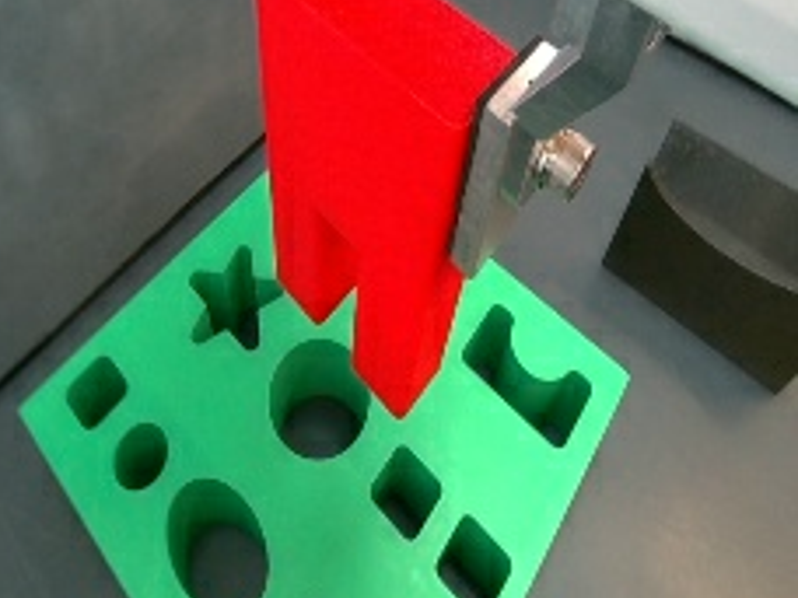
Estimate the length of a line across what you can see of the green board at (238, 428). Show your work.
Actual span ≈ 24.3 cm
Opposite edges: (78, 351), (536, 571)
Apparent span = √((536 - 78)² + (571 - 351)²) = 508 px
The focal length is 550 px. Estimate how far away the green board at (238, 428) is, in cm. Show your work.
Distance = focal length × actual span / apparent span = 550 × 24.3 / 508 = 26.3 cm
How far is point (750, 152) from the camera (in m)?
0.44
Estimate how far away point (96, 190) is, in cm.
36.5
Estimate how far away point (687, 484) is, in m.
0.31
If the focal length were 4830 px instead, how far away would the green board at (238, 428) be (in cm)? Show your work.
Distance = focal length × actual span / apparent span = 4830 × 24.3 / 508 = 231.0 cm
